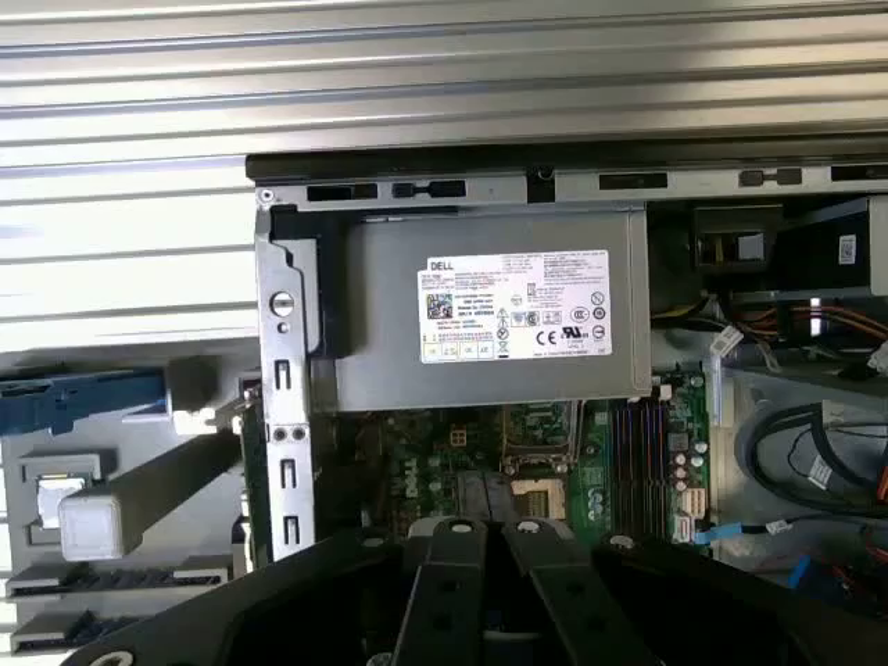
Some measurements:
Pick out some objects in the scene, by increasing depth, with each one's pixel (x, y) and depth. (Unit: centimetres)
1. blue plastic latch: [54, 404], 24.4 cm
2. black cable: [819, 434], 35.8 cm
3. black cable: [663, 323], 36.8 cm
4. green motherboard: [604, 469], 37.2 cm
5. black cable: [748, 439], 38.5 cm

